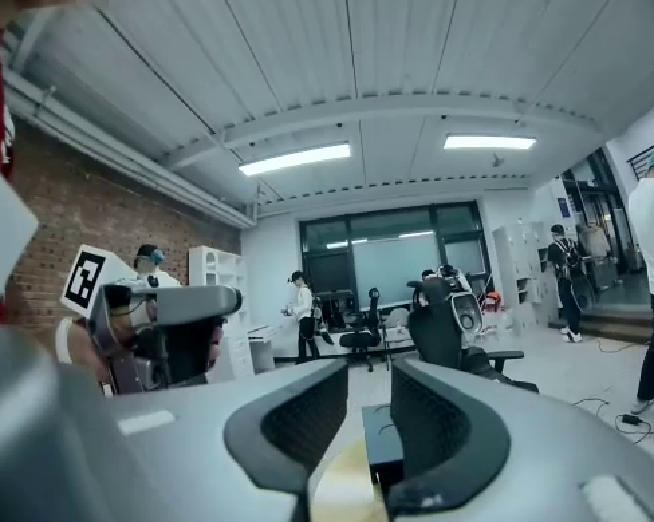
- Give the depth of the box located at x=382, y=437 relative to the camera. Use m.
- 0.38m
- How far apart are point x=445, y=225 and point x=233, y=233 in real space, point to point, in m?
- 3.96m
